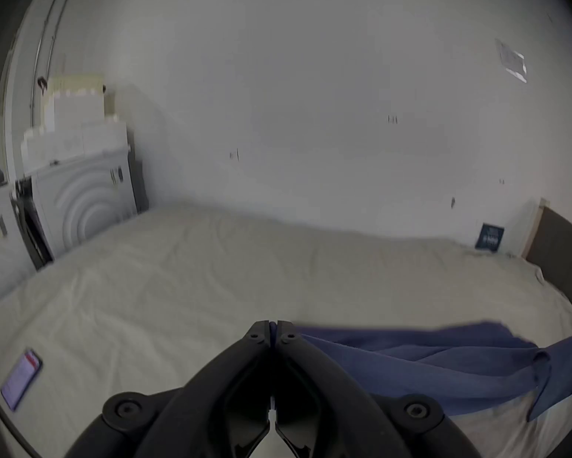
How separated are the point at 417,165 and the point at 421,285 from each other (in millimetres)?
482

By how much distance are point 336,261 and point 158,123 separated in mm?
1076

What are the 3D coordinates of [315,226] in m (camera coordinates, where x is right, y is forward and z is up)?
(0.128, 0.914, 0.009)

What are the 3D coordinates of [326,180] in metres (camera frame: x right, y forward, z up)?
(0.165, 0.823, 0.196)

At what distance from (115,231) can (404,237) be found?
1199 millimetres

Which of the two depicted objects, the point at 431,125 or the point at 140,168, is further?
the point at 140,168

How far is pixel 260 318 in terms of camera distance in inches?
15.36

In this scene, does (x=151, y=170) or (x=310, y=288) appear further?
(x=151, y=170)

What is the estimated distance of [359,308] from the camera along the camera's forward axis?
42.9 cm

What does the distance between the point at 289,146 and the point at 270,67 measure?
0.344 metres

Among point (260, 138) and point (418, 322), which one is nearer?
point (418, 322)

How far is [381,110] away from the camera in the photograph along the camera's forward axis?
660 millimetres

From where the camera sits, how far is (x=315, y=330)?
0.367m

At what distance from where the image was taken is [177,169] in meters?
0.964

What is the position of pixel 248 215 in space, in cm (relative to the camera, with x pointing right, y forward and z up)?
(-17.3, 97.0, 6.5)

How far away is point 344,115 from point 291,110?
8.03 inches

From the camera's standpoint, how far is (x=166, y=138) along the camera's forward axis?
904mm

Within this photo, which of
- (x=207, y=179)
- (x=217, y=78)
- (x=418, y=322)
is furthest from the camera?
(x=207, y=179)

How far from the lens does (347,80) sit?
0.643m

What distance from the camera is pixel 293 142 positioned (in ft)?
2.599

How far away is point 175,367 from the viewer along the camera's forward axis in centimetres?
26.5

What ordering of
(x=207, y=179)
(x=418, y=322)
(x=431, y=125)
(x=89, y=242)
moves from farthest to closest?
(x=207, y=179) → (x=431, y=125) → (x=89, y=242) → (x=418, y=322)

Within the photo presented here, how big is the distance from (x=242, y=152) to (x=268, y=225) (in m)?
0.341
